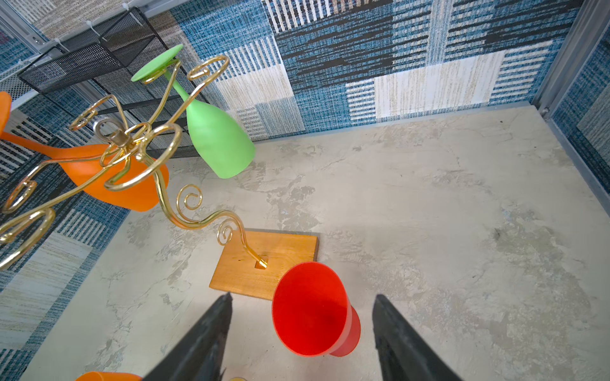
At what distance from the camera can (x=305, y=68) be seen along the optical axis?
53.7 cm

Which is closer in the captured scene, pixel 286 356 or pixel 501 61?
pixel 286 356

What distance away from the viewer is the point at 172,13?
19.24 inches

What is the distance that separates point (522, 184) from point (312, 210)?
1.272 ft

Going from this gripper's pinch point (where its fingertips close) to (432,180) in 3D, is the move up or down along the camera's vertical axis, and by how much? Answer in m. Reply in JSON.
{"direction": "up", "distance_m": 0.064}

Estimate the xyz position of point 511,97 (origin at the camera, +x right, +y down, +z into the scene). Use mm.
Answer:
(488, -197, 498)

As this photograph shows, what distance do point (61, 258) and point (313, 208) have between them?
29.35 inches

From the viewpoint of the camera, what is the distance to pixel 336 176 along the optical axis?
522 mm

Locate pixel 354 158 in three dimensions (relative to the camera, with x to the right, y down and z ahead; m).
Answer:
(0.132, -0.069, 0.536)

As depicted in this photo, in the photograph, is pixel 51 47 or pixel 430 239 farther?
pixel 51 47

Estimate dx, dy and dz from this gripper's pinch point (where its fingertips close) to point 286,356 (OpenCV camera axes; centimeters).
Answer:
(-2.4, 20.5, 25.3)

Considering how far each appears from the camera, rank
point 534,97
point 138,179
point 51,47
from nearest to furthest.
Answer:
point 138,179 → point 534,97 → point 51,47

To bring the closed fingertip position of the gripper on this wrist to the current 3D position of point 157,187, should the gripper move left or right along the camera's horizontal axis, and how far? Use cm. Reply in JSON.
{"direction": "left", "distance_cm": 16.1}

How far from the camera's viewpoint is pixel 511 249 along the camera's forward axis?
0.333 metres

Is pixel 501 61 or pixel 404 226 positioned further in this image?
pixel 501 61

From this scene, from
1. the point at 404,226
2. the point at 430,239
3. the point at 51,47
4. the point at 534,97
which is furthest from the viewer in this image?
the point at 51,47

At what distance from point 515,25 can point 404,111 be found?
0.234 metres

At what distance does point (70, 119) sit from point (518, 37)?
1.145 m

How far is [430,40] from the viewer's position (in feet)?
1.466

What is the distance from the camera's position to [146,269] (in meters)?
0.546

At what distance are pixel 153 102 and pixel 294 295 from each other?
0.649 meters

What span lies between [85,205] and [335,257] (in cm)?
79.4

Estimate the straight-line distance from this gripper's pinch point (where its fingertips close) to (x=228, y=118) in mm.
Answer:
315

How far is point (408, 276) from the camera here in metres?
0.356

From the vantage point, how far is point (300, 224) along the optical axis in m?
0.477

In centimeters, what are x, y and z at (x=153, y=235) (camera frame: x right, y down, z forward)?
(-42.2, 12.7, 61.1)

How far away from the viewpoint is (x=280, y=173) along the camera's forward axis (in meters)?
0.590
